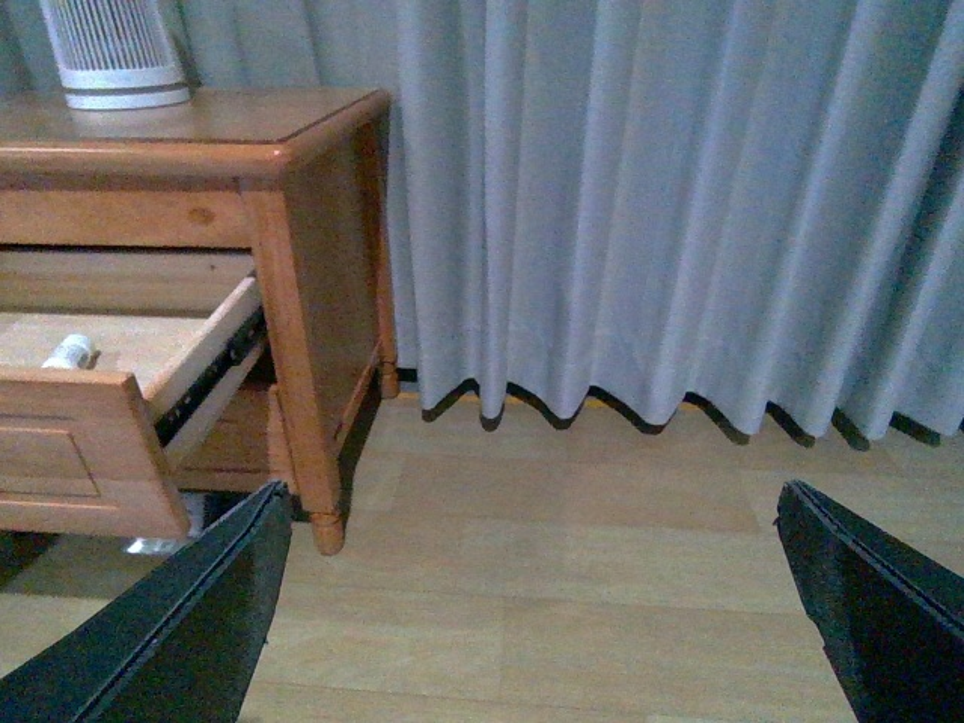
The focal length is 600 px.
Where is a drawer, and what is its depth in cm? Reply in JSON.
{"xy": [51, 211], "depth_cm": 50.6}
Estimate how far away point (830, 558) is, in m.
0.09
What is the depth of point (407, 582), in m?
0.73
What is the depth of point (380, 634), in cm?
67.1
